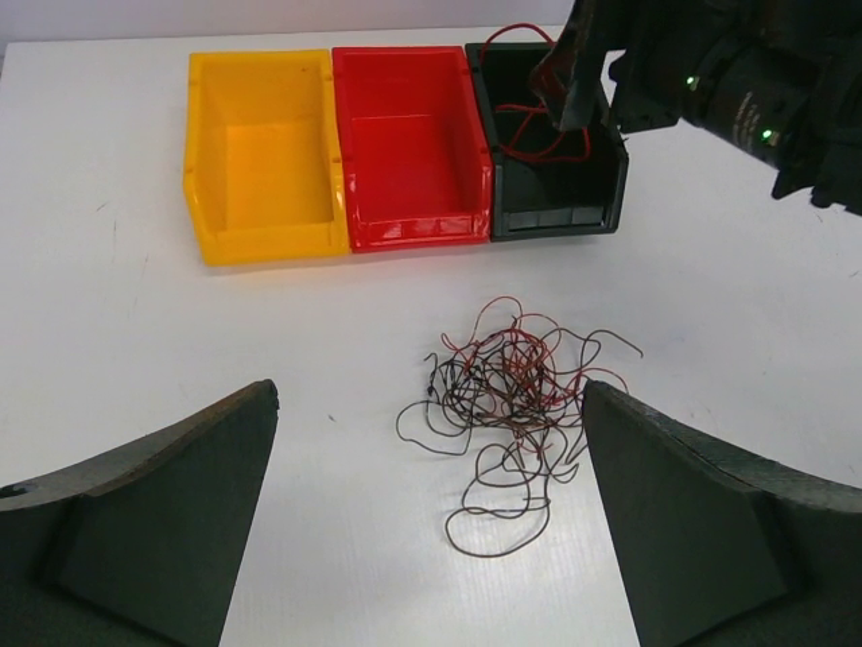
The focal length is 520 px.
Which side is the black bin at <558, 198> on compared to the yellow bin at <264, 174> in the image, right or left? -> Right
Is the yellow bin at <264, 174> less than 0.06 meters in width? Return a boolean. -> False
